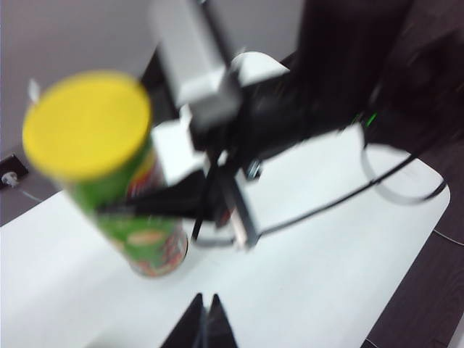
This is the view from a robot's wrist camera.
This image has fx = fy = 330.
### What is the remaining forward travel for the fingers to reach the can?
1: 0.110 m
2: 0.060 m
1

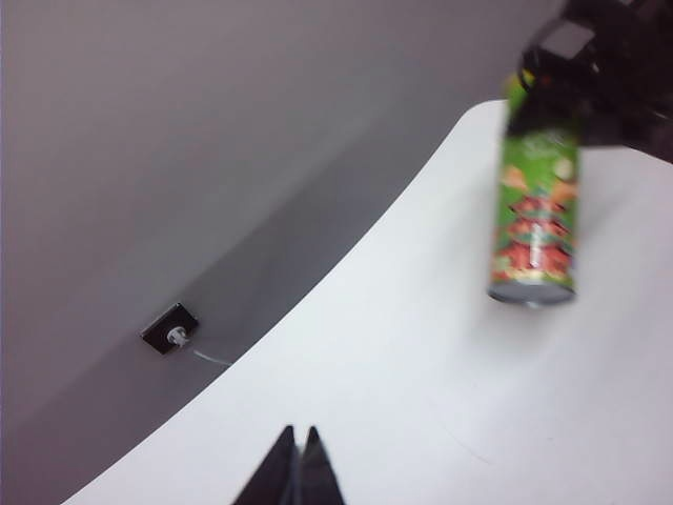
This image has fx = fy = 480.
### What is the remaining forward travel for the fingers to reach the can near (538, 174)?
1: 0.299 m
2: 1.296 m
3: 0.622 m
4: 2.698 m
1

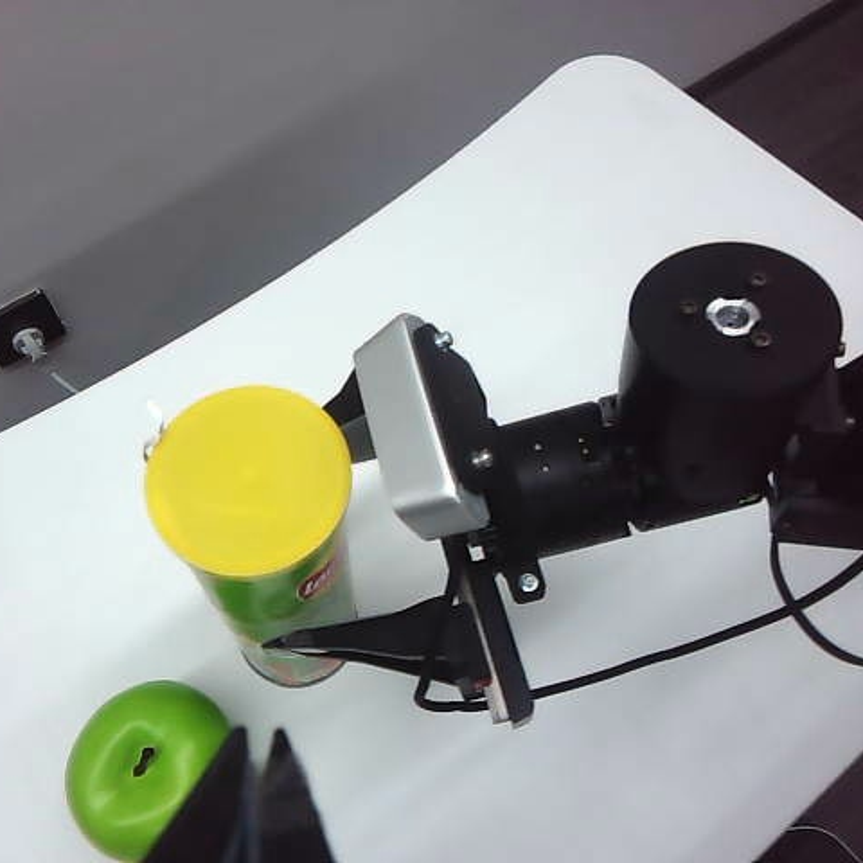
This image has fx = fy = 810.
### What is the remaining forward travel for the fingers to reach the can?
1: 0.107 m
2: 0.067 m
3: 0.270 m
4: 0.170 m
4

